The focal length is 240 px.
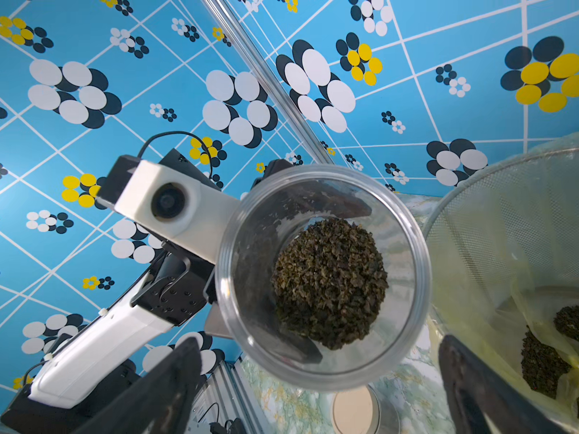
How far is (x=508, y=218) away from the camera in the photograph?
0.315 m

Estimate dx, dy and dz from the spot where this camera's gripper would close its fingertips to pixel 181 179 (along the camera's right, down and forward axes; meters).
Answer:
(-0.070, -0.069, 0.048)

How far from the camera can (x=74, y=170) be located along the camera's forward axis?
62.9cm

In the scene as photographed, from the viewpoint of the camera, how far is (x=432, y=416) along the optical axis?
15.53 inches

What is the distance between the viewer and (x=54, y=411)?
32.4 centimetres

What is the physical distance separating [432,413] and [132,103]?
2.964 ft

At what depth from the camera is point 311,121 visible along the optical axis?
2.682ft

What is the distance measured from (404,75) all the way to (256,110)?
466 mm

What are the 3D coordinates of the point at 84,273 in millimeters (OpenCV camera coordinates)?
(-513, 134, 667)

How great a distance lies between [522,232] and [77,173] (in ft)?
2.970

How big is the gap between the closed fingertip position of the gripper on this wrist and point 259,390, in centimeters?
67.7

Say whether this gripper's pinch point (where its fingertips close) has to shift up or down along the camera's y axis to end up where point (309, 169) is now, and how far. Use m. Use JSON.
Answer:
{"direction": "up", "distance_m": 0.072}

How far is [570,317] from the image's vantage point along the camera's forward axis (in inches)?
13.61

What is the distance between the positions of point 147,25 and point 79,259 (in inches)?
22.60

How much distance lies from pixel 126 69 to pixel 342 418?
847mm

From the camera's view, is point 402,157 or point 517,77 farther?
point 402,157

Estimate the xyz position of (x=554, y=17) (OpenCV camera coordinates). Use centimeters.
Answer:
(35.2, -24.7, 28.4)

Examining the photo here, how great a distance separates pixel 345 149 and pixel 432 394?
2.112 feet

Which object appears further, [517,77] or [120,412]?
[517,77]

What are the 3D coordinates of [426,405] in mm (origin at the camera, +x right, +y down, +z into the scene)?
(240, 309, 407)

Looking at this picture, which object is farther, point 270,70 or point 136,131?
point 270,70

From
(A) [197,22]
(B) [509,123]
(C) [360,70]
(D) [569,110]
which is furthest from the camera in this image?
(A) [197,22]

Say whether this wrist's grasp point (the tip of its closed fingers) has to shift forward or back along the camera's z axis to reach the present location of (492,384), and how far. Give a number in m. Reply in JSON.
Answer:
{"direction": "back", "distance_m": 0.033}

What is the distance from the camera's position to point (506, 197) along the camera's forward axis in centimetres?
30.2

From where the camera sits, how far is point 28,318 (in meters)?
0.634

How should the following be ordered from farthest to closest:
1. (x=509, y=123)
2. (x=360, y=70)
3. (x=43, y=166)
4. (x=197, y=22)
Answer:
(x=197, y=22) > (x=43, y=166) > (x=360, y=70) > (x=509, y=123)

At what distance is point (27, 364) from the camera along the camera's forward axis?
64.5 centimetres
